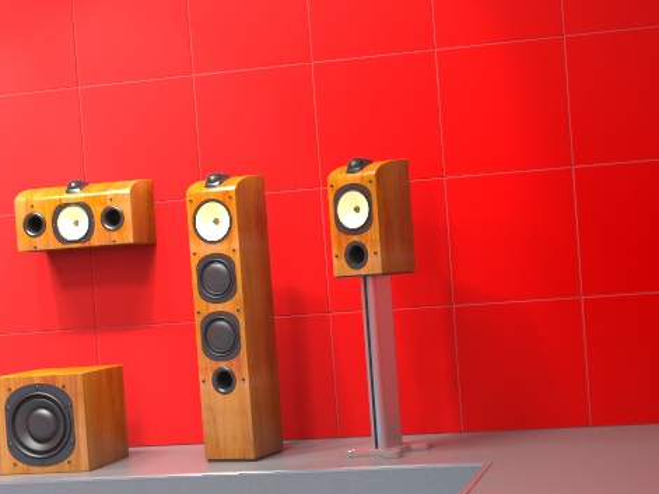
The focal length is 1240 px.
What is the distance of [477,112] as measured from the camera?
4.80 metres

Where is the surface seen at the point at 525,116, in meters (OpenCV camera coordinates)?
(0.75, -0.50, 4.75)

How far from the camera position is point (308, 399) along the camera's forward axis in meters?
4.97

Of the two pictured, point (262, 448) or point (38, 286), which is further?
point (38, 286)

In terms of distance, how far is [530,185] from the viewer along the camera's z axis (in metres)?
4.75

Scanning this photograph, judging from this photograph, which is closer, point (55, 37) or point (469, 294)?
point (469, 294)

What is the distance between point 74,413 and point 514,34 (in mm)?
2177

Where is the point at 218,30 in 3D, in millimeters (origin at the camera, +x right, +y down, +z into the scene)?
(-442, -872, 5079)

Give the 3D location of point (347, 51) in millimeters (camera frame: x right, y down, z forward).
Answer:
(75, -773, 4939)

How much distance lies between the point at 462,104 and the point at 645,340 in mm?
1151

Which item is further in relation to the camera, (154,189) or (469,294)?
(154,189)

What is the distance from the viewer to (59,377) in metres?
4.58

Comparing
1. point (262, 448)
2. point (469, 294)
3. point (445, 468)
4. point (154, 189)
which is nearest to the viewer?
point (445, 468)

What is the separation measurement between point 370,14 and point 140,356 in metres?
1.67

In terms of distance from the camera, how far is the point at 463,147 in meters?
4.82

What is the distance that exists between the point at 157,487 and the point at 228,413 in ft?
1.26

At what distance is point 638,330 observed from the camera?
4.64 m

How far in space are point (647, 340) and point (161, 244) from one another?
1989mm

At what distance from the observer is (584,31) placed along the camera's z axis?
4698mm

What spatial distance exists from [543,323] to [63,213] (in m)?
1.94

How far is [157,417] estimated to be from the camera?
514cm

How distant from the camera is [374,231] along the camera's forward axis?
14.1 feet

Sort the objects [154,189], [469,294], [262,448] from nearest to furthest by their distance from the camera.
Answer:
[262,448]
[469,294]
[154,189]
